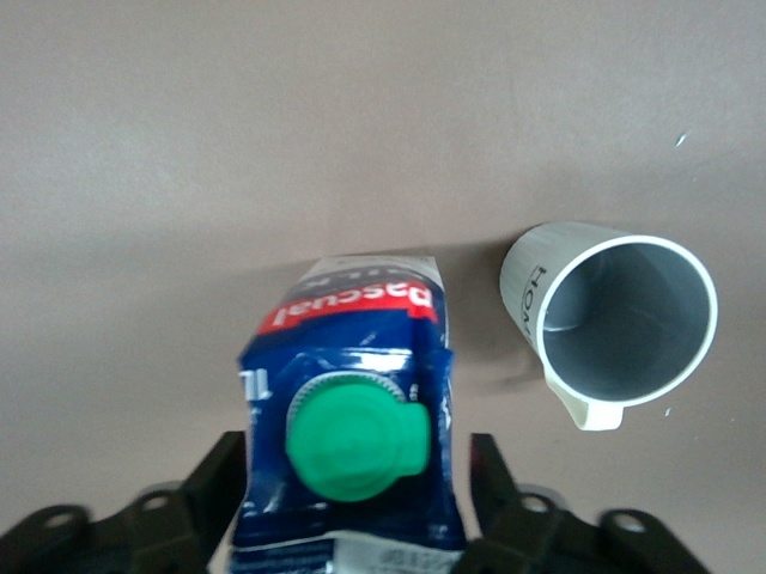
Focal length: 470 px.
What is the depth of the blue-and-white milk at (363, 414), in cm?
12.2
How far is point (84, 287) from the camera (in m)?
0.313
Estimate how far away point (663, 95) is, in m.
0.272
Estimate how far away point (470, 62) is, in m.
0.271
